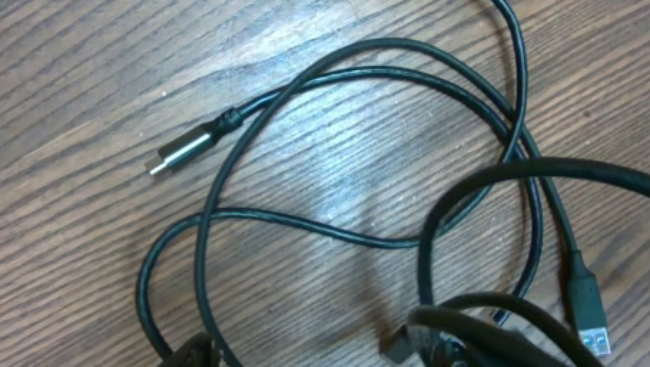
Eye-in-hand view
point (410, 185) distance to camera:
20.9 centimeters
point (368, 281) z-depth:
20.6 centimeters
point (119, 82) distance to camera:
19.6 centimeters
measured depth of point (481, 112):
21.2 centimeters
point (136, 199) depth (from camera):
19.6 centimeters
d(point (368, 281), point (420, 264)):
2.4 centimeters
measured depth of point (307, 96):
20.5 centimeters
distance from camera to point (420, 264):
20.6 centimeters
